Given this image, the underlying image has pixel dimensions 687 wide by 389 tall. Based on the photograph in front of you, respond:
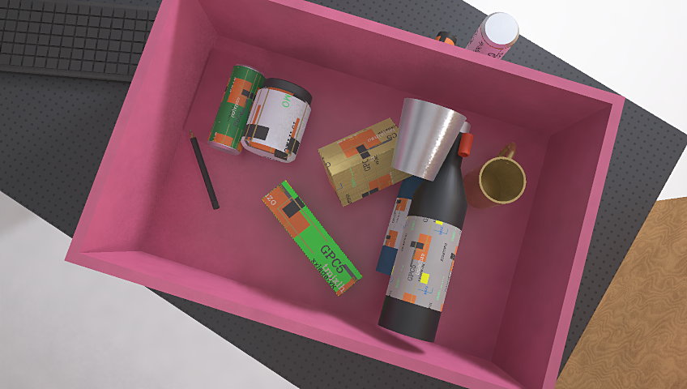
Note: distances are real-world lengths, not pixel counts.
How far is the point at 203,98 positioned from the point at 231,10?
0.155 metres

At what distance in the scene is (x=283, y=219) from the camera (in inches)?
26.42

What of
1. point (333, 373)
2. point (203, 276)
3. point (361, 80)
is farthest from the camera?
point (361, 80)

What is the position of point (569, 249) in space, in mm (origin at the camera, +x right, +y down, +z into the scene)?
(284, 69, 560)

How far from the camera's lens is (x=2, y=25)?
72.5 cm

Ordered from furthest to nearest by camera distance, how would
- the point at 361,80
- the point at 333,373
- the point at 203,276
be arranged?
the point at 361,80, the point at 333,373, the point at 203,276

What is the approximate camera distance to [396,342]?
599 millimetres

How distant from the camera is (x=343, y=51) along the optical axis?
0.657 m

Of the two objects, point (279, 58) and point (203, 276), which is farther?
point (279, 58)

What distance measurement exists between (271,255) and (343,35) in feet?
1.134

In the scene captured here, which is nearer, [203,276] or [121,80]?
[203,276]

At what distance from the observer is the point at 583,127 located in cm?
62.3

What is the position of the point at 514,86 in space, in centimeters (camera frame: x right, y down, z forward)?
(22.9, -14.5, 60.0)

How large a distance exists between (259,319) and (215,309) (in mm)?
196

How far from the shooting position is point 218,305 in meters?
0.531

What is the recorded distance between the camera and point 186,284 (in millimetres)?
551

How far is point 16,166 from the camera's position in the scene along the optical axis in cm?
71.6

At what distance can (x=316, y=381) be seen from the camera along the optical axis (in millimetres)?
686

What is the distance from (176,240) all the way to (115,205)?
0.449ft

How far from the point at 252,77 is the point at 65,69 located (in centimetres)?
31.0

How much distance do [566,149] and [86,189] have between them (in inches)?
29.23

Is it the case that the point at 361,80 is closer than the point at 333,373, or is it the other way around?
the point at 333,373

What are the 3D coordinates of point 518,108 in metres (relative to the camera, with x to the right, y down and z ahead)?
(0.260, -0.128, 0.663)
